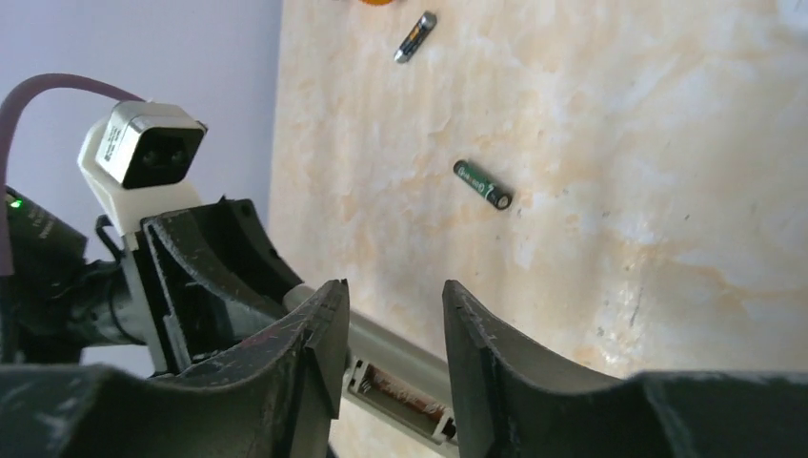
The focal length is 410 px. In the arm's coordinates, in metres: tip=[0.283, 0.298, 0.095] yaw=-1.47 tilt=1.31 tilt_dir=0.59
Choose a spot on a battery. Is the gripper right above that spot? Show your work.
Battery: at (473, 176)
Where the gripper would land: (546, 289)
Error right in the image ≈ -0.036 m
Error up in the image ≈ 0.061 m
Image right, in the arm's axes = (cos(yaw), sin(yaw)) = (cos(-1.47), sin(-1.47)) = (0.101, -0.995)
Image up, in the arm's axes = (-sin(yaw), cos(yaw)) = (0.995, 0.101)
Move = error right × image right + error up × image up = -0.036 × (0.101, -0.995) + 0.061 × (0.995, 0.101) = (0.057, 0.042) m
Target = tip + move = (0.283, 0.298) + (0.057, 0.042) = (0.340, 0.340) m
Distance to move = √(0.057² + 0.042²) = 0.071 m
Lined up (within 0.02 m)? 0.071 ≥ 0.02, so no
